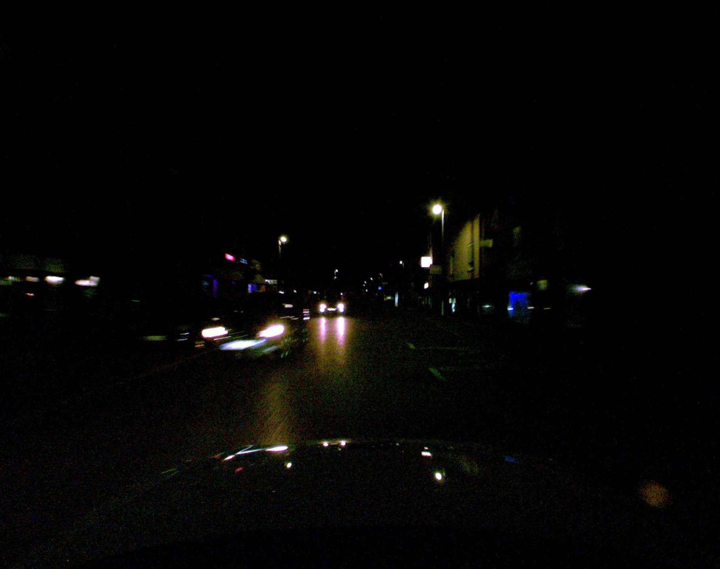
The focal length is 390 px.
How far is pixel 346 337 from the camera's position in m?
13.8

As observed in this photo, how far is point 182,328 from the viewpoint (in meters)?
10.2

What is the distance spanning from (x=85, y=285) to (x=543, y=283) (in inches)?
883

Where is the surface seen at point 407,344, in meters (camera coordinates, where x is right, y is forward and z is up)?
(1.44, 11.82, -1.79)

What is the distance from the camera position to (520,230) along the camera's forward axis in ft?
51.6

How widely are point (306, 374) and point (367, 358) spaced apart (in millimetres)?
2015

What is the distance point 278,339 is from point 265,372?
142cm

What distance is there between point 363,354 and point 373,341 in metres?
2.81

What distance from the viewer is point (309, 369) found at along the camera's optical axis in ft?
26.4

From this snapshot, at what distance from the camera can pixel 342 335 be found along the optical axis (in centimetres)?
1476

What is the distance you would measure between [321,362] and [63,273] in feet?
45.3

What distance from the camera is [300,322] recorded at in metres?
10.8

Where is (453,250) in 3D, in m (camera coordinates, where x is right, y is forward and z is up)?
(6.12, 25.49, 2.19)

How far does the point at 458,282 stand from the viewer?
24.0 m

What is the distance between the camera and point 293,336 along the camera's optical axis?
32.6 ft

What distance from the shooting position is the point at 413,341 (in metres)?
12.5

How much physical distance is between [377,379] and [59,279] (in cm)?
1596

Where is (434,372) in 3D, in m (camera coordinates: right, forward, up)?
(1.44, 7.52, -1.69)
